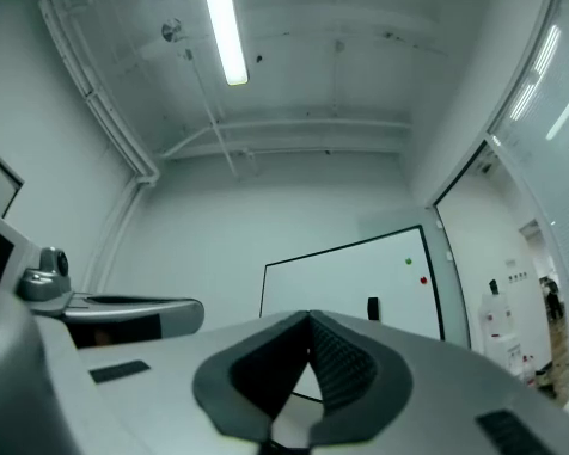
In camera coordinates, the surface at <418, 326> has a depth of 61.4 centimetres.
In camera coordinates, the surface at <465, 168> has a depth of 114.0 centimetres.
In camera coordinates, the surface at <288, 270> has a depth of 135.4 centimetres.
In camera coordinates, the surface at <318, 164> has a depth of 256.6 centimetres.
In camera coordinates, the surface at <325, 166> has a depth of 253.4 centimetres.
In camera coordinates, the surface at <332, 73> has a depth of 169.1 centimetres.
